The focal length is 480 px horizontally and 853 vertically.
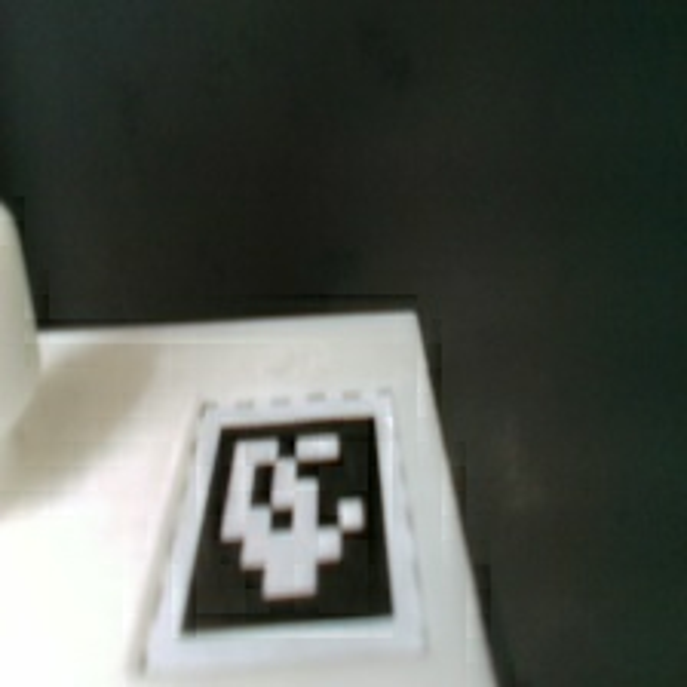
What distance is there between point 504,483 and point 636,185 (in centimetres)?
5.9

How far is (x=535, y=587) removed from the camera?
0.157 m

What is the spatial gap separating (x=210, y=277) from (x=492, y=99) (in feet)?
0.256

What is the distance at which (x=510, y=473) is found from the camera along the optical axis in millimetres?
147

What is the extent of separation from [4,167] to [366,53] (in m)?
0.093

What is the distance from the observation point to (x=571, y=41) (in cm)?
11.9

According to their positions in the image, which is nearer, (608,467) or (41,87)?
(41,87)

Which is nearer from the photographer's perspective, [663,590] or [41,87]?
[41,87]

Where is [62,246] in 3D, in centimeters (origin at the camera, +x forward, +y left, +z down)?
(12.8, 7.5, -1.4)

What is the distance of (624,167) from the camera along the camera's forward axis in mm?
126

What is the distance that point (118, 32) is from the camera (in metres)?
0.116

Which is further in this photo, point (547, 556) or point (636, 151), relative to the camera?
point (547, 556)

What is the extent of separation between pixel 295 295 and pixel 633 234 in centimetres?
9.1

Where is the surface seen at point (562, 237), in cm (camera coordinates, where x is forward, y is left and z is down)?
(13.0, -5.7, -1.5)

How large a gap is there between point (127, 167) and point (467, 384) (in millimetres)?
98

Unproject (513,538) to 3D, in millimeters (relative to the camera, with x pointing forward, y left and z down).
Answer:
(153, -52, 35)

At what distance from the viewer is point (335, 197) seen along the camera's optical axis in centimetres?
12.7

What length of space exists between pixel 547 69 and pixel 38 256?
0.439 ft

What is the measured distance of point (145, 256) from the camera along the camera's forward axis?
0.129 m

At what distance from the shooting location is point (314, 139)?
123 millimetres

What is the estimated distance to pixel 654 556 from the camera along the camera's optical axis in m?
0.155
